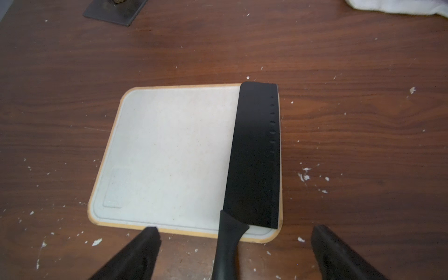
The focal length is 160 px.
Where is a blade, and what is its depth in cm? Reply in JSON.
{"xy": [252, 188], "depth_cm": 20.0}
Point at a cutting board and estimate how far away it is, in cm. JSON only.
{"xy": [161, 181], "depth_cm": 22.3}
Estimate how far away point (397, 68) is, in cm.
23.1
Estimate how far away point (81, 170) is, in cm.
24.9
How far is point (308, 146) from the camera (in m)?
0.21
